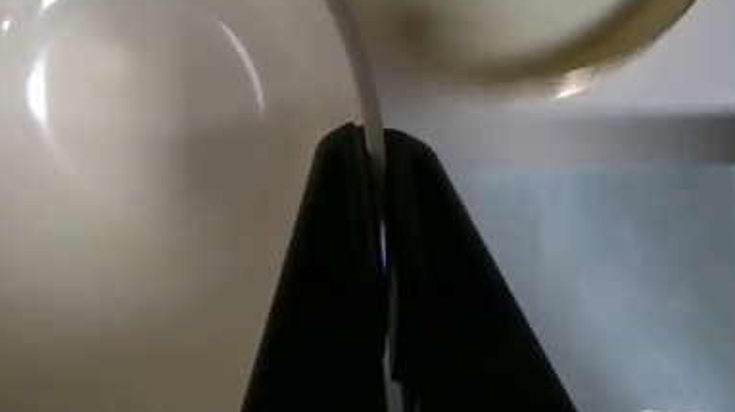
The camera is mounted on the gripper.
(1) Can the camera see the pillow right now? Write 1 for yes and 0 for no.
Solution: 0
(2) Checking: how far is the bowl at pixel column 43, row 148 from my camera right now? Round it.
Solution: The depth is 8 inches.
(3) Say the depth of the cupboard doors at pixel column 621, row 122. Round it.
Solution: I'd need a view that shows the cupboard doors, and this one doesn't.
